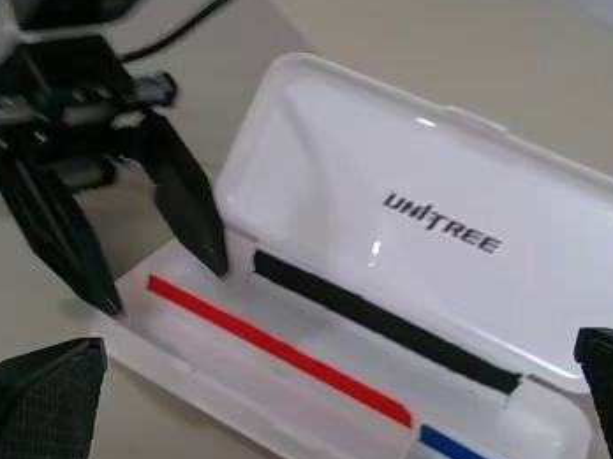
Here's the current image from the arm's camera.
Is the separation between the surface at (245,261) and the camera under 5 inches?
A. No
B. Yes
A
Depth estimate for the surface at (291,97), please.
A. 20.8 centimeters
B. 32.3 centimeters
B
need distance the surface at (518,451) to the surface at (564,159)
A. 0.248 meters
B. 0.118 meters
B
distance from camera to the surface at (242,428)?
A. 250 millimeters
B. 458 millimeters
A
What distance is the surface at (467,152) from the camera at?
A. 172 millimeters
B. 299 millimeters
B
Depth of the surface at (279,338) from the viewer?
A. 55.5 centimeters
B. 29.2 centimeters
B
